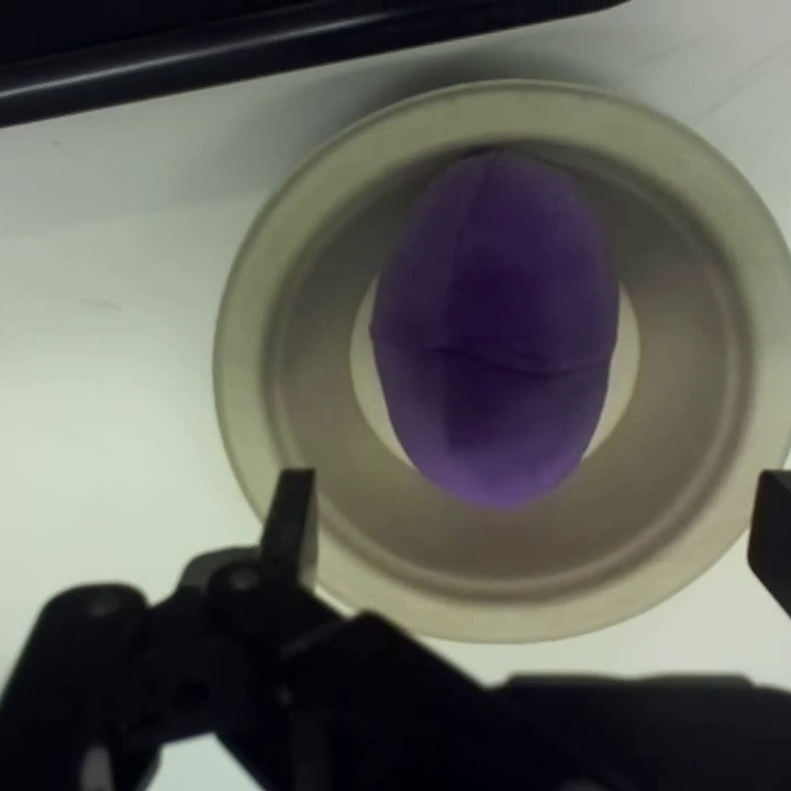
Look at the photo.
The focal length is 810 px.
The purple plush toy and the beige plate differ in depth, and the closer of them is the purple plush toy.
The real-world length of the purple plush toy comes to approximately 0.085 m.
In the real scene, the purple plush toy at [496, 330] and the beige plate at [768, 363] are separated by 0.088 m, point to point.
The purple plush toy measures 0.058 m across.
